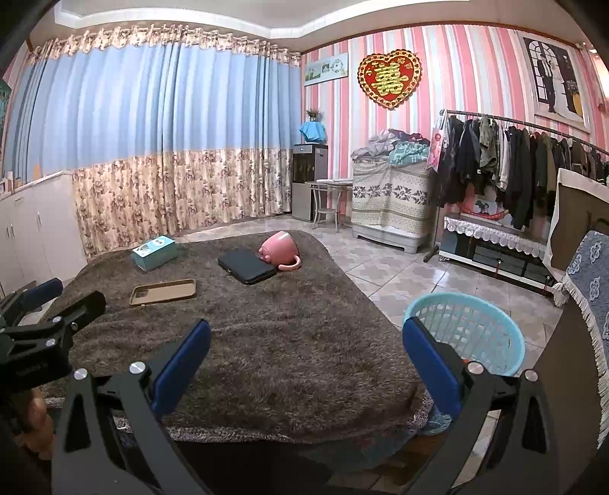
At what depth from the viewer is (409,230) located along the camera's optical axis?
197.3cm

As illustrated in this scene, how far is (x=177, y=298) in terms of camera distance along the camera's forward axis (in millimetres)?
397

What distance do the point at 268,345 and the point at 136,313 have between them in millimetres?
264

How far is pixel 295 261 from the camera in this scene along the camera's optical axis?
0.545m

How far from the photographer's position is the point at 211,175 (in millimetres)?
2503

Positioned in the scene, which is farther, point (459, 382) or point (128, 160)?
point (128, 160)

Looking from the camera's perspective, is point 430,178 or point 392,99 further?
point 392,99

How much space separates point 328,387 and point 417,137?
2365 millimetres

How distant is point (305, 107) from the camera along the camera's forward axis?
9.790 feet

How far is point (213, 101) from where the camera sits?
2.172 metres

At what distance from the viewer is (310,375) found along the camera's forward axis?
261mm

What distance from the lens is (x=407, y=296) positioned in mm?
1353

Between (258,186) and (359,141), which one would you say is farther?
(258,186)

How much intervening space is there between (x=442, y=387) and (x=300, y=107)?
3.629 meters

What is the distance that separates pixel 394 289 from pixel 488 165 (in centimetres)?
123.5

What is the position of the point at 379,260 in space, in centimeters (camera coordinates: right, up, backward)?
(61.5, -8.2, -187.6)

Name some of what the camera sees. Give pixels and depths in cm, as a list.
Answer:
- light blue plastic lattice basket [476, 327]: 39.1 cm

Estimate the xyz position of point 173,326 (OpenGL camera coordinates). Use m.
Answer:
(-0.214, -0.123, -0.325)
